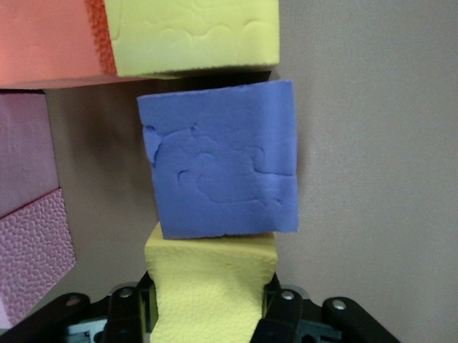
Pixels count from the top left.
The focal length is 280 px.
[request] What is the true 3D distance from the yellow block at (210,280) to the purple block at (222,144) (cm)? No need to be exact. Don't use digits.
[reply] six centimetres
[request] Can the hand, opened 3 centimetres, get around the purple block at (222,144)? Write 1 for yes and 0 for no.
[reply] 0
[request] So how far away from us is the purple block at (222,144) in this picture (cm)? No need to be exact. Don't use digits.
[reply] eleven centimetres
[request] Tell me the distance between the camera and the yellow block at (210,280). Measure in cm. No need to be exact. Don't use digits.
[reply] twelve centimetres
